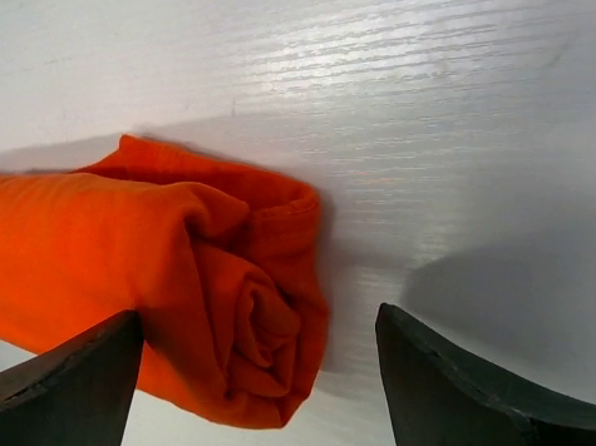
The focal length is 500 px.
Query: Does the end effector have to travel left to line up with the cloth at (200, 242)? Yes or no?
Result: Yes.
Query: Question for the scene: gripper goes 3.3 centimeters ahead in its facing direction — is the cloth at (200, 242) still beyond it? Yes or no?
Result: No.
